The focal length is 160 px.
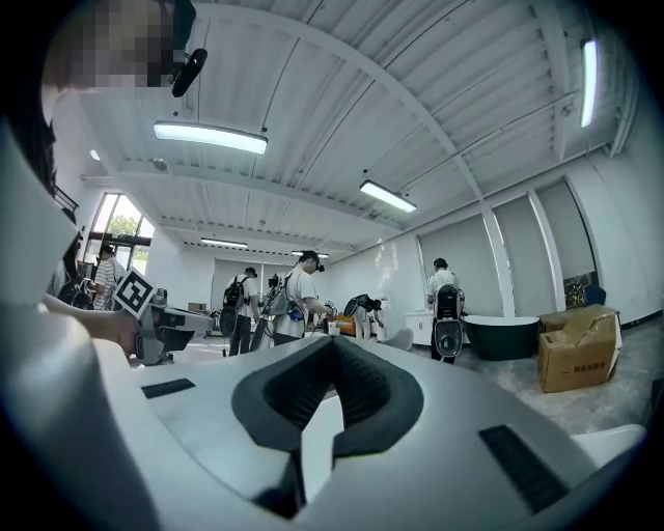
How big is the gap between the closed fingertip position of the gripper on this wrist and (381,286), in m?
4.27

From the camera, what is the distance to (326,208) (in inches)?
102.25

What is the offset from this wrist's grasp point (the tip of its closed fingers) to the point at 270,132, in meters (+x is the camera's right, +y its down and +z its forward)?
(-0.655, -1.417, 1.268)

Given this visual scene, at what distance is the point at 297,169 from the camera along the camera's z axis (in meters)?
1.96

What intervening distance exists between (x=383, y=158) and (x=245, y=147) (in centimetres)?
163.6

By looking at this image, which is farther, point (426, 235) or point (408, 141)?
point (426, 235)

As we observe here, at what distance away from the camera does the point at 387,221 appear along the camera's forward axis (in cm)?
332.2

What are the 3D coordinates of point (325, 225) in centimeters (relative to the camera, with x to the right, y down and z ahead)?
(-13.7, -74.4, 361.4)

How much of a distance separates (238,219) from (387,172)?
10.046 feet

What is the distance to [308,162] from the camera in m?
1.85

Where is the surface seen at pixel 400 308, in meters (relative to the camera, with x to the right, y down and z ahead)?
(1.667, 1.225, 3.455)

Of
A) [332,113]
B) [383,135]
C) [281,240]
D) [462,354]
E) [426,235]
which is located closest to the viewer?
[332,113]

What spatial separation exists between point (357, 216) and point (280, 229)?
194.0 centimetres

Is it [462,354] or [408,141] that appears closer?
[408,141]

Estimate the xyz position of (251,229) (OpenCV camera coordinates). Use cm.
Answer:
(-196.7, -68.3, 360.5)

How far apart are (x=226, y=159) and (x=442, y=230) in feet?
13.44

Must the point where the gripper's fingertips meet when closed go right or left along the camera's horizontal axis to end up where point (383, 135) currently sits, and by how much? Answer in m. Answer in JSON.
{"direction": "right", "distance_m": 0.601}

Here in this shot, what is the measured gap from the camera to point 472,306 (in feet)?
7.39

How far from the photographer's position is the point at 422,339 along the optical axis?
2527 mm

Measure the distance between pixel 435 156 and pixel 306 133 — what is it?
5.511ft

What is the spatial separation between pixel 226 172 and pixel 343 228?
2.72 metres

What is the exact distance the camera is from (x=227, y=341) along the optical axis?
3.36 metres

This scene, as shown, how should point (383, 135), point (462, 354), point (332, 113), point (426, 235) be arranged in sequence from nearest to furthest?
point (332, 113) → point (383, 135) → point (462, 354) → point (426, 235)

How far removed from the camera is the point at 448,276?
1.75 m

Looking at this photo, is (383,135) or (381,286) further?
(381,286)

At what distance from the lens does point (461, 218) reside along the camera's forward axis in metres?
2.55

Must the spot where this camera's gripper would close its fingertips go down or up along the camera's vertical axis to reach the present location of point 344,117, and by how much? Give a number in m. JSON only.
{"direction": "up", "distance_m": 1.474}
